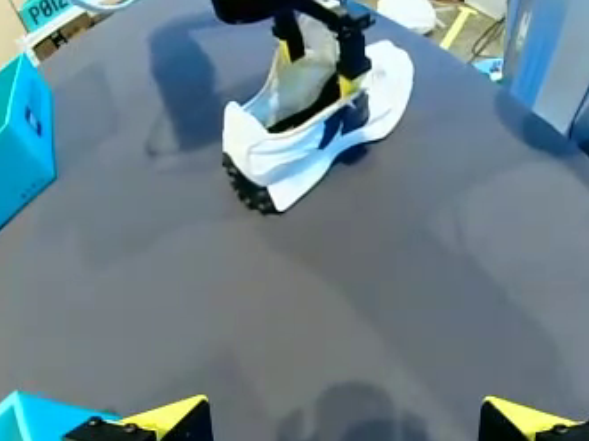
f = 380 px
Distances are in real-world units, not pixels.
[request] So how far is the point at (582, 157) from the point at (276, 233)?
[reply] 16.1 inches
[request] Is the point at (419, 338) more remote from the camera than the point at (276, 233)?
[reply] Nope
[request] Tell me which of the point at (82, 347) and the point at (586, 313) sits nearer to the lens.
[reply] The point at (586, 313)
[request] Is the camera closer to the point at (427, 292) than to the point at (582, 157)?
[reply] Yep
[request] I want to know how far the point at (178, 310) is from the camera.
[reply] 14.6 inches
